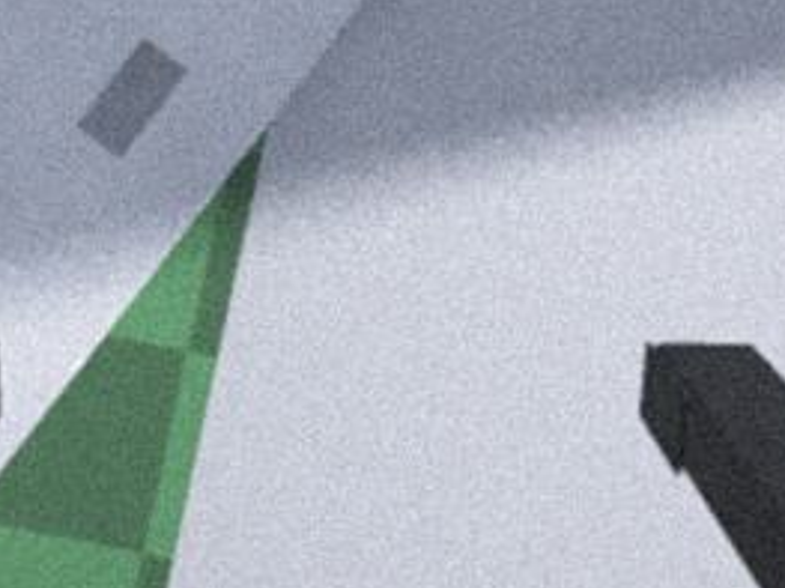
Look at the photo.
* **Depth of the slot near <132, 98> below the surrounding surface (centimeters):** 1.3
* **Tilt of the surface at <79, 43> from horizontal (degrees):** 0
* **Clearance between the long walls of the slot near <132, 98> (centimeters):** 1.2
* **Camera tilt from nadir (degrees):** 9
